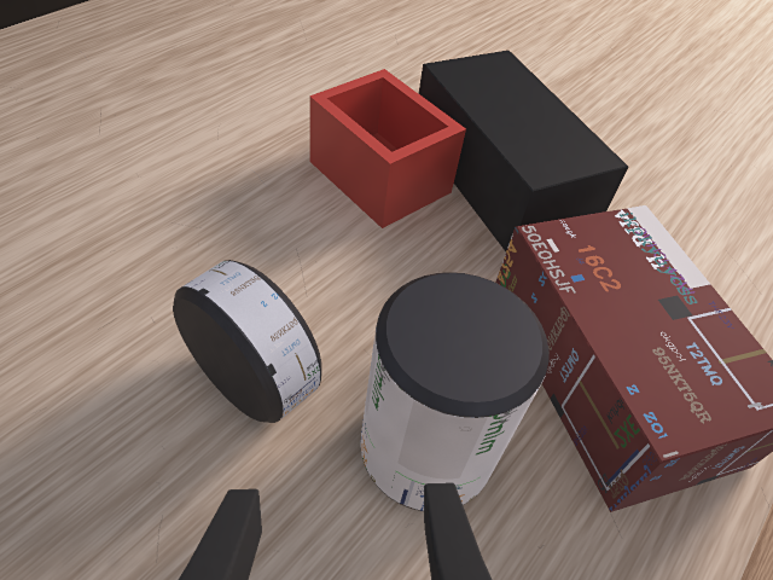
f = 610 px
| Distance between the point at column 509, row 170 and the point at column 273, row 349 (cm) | 21.4 |
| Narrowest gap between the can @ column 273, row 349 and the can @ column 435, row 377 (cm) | 2.5 |
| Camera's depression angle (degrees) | 50 |
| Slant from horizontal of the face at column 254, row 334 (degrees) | 29 |
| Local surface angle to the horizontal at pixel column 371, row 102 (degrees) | 90 |
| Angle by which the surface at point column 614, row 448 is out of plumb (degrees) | 0 |
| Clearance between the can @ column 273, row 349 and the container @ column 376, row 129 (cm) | 13.3 |
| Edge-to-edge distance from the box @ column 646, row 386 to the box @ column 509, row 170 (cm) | 2.8 |
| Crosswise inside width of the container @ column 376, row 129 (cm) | 5.3 |
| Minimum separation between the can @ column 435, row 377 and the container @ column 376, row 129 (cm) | 13.6 |
